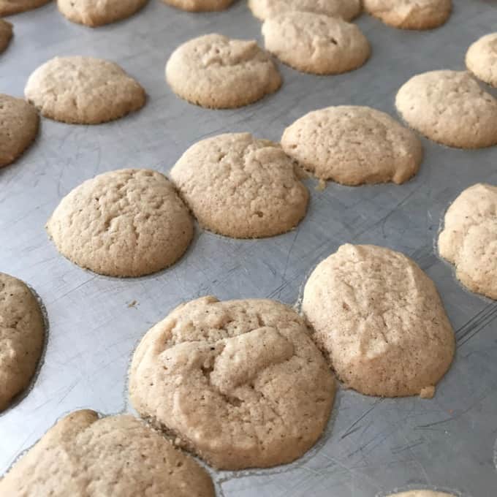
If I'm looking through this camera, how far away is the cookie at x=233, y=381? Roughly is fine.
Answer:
The cookie at x=233, y=381 sits about 24 cm away.
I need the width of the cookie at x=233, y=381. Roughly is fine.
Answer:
It measures about 6 cm.
